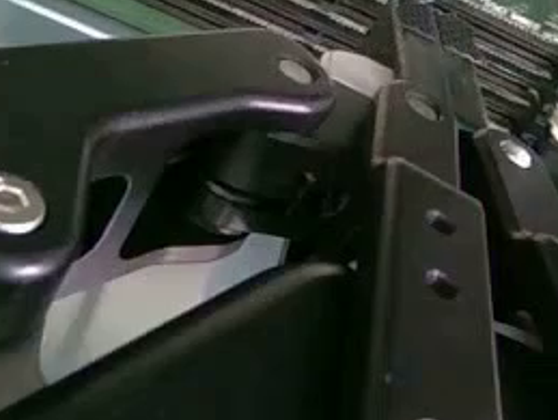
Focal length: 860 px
Estimate the true distance between point 382,184 and point 134,388. ~3.8 centimeters
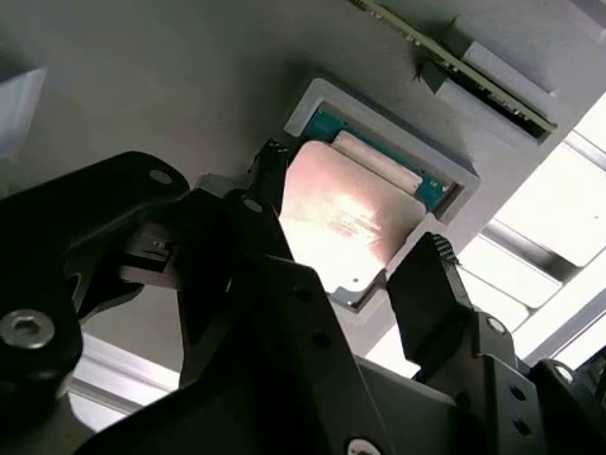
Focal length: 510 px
Estimate the true distance between point 331,404 and point 207,18. ~11.3 centimeters
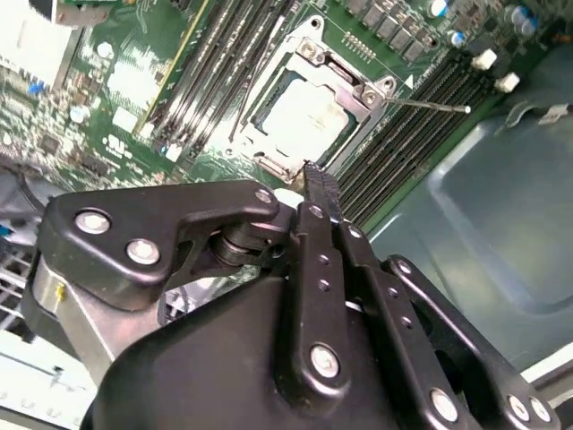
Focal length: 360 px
Estimate the true distance between point 218,289 and point 555,33. ~29.9 centimeters
